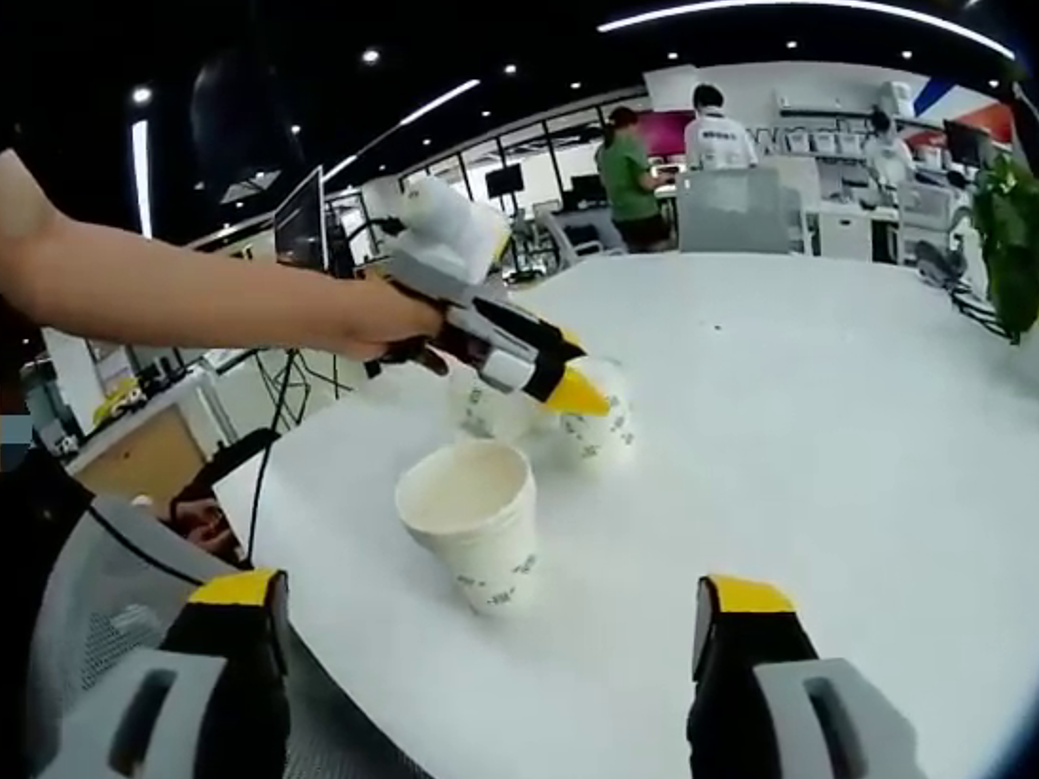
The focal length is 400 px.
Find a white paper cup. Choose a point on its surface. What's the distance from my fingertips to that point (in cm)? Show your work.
Where the fingertips would meet: pixel (522, 548), depth ≈ 12.8 cm
White paper cup: pixel (463, 501), depth ≈ 21.6 cm
Forward = object depth - fingertip depth = 21.6 - 12.8 = 8.8 cm
Right of the fingertips ≈ -2.6 cm
Down from the fingertips ≈ 0.9 cm
Straight-line distance = √(forward² + right² + down²) = √(8.8² + (-2.6)² + 0.9²) = 9.2 cm
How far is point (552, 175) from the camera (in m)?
4.74
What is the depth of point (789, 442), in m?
0.27
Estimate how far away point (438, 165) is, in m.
4.97
